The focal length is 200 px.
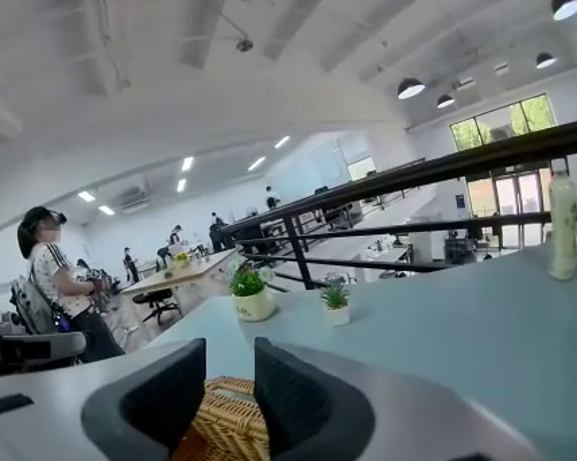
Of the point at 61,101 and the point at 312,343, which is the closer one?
the point at 312,343

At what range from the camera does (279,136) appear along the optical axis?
341.1 centimetres

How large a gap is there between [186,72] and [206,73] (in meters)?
0.334

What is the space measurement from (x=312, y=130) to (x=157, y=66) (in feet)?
9.350

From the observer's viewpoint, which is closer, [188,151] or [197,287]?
[188,151]

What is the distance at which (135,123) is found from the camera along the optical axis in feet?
6.653

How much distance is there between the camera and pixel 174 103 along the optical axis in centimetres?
235.0

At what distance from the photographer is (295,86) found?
3.616m

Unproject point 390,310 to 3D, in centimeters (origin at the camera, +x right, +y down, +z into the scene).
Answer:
(22.7, 16.8, 42.5)

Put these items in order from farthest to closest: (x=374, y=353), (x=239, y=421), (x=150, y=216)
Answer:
(x=150, y=216)
(x=374, y=353)
(x=239, y=421)

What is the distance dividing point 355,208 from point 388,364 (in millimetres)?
5767

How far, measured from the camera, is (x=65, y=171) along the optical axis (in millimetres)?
1480

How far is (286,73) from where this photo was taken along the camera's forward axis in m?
3.524

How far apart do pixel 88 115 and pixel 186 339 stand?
3.156 meters

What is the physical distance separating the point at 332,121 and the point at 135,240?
5373 mm

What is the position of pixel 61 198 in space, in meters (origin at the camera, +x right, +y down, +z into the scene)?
(-2.687, -0.453, 1.479)

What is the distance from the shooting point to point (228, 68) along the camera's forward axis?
9.255 ft

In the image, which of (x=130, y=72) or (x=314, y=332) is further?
(x=130, y=72)

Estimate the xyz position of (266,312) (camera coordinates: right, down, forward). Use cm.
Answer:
(-5.5, 22.5, 53.7)

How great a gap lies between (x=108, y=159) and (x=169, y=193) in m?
3.028

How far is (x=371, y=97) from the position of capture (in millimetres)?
4941

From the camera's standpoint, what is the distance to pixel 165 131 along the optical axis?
7.422 feet

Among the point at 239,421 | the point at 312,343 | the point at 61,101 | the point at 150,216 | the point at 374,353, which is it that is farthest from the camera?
the point at 150,216
